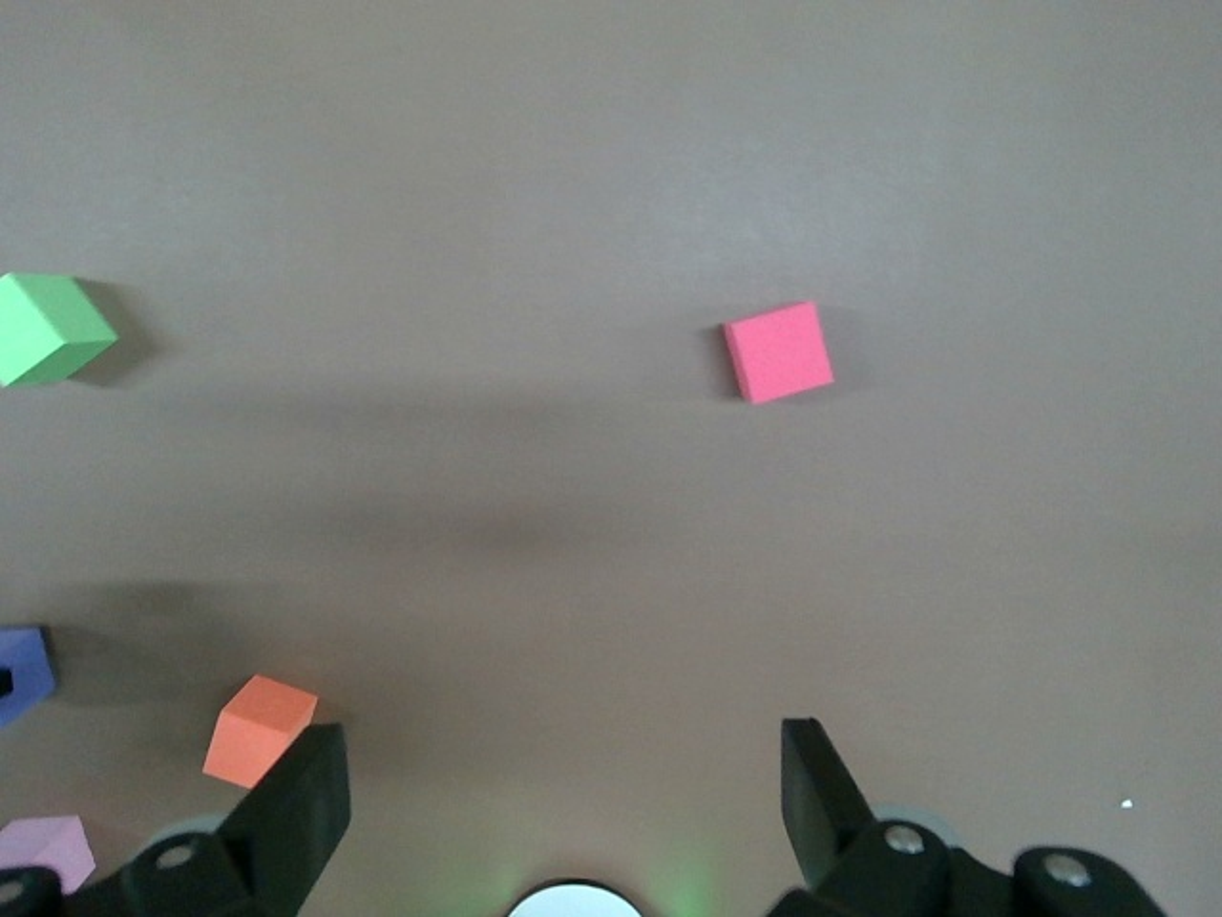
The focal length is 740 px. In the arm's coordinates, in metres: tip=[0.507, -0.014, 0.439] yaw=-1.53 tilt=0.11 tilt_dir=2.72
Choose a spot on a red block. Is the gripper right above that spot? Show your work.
Red block: pixel (779, 350)
Where the gripper would land: (623, 420)
Gap right in the picture: about 0.114 m
Gap up in the picture: about 0.058 m
Picture right, in the arm's axes = (cos(yaw), sin(yaw)) = (cos(-1.53), sin(-1.53)) = (0.041, -0.999)
Picture up, in the arm's axes = (-sin(yaw), cos(yaw)) = (0.999, 0.041)
Move = gap right * picture right + gap up * picture up = 0.114 * (0.041, -0.999) + 0.058 * (0.999, 0.041) = (0.063, -0.112) m
New position = tip + move = (0.507, -0.014) + (0.063, -0.112) = (0.570, -0.126) m
Distance to move = sqrt(0.063^2 + (-0.112)^2) = 0.129 m
Lined up (within 0.02 m)? 0.129 >= 0.02, so no
